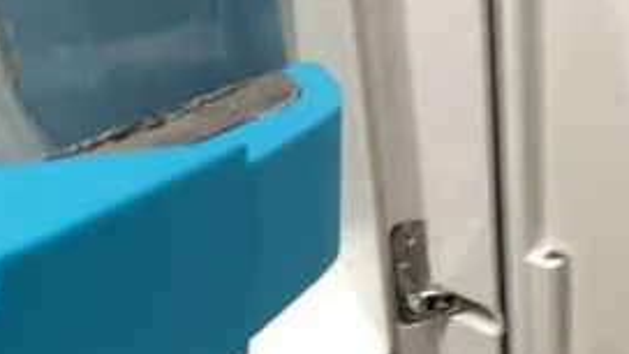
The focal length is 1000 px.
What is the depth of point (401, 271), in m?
0.294
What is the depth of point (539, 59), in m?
0.229
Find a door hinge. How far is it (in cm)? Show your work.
Location: (424, 299)
Endpoints: (407, 220), (432, 319)
Span in pixels = sqrt((432 - 407)^2 + (319 - 220)^2) = 102 px
True span: about 2.9 cm
Depth = focal length * true span / span in pixels = 1000 * 2.9 / 102 = 28.4 cm
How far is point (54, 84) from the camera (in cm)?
44.1
